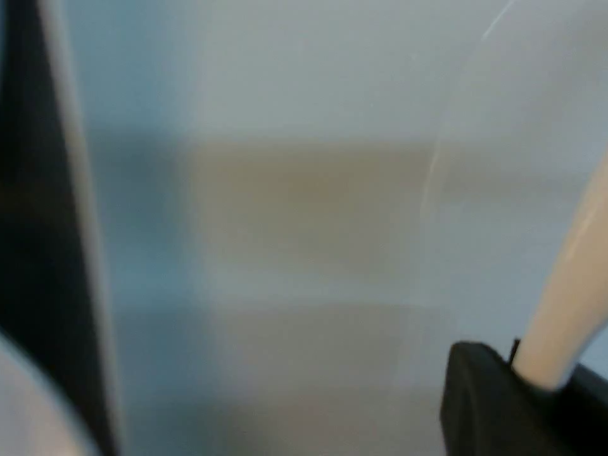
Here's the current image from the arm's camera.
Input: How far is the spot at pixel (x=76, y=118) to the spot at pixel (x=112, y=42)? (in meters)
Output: They're about 0.020 meters apart.
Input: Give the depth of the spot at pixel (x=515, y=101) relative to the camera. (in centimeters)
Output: Estimated at 13.1 centimeters.
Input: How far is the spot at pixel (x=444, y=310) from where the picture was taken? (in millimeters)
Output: About 152 millimeters.
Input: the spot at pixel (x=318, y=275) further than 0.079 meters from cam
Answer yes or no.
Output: Yes
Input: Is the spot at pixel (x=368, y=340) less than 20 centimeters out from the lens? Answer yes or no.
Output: Yes
